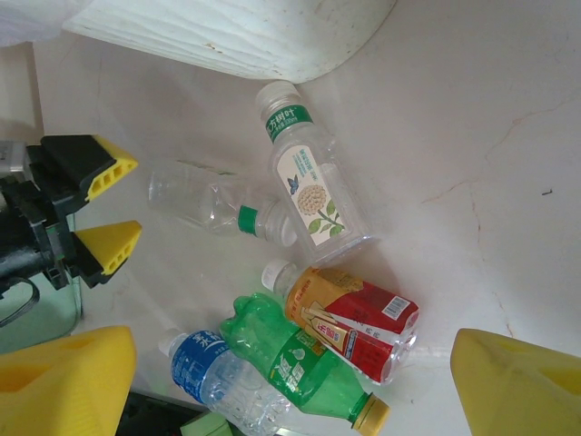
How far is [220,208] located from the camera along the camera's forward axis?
1.094ft

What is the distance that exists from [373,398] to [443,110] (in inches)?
9.01

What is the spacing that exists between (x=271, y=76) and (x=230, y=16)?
106 millimetres

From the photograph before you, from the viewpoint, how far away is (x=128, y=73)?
477mm

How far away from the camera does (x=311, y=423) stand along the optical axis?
350 millimetres

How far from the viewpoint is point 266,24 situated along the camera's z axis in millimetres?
216

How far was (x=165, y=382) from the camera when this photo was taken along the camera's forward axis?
47.9cm

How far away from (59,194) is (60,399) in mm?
234

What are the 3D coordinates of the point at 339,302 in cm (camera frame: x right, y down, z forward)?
(3.7, 6.2, 26.5)

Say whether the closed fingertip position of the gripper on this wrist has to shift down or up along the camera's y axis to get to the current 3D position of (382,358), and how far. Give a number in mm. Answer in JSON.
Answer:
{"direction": "down", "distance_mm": 62}

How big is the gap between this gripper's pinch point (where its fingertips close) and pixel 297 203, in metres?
0.182

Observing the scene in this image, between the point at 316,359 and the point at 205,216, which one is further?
the point at 205,216

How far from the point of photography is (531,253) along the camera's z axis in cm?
24.1

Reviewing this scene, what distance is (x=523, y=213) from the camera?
0.242 m

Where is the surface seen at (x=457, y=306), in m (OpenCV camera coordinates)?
(0.128, 0.067, 0.269)

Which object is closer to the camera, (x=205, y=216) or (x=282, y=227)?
(x=282, y=227)

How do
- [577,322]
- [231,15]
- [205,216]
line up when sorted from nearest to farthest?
[231,15] → [577,322] → [205,216]

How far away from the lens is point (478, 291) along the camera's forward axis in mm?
260

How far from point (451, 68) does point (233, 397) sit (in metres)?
0.332

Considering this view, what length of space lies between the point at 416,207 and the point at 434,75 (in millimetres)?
100

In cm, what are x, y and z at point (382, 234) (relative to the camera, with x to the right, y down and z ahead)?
(7.8, 1.4, 29.8)

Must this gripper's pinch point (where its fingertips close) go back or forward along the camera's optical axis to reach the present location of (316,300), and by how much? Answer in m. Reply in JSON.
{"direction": "forward", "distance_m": 0.180}

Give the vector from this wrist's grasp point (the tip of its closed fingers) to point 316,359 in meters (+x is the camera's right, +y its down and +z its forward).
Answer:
(0.021, 0.080, 0.194)

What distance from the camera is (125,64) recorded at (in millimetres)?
479

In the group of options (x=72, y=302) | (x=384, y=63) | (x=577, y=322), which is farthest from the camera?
(x=72, y=302)

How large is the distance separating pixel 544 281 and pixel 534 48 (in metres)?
0.154

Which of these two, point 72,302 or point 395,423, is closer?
point 395,423
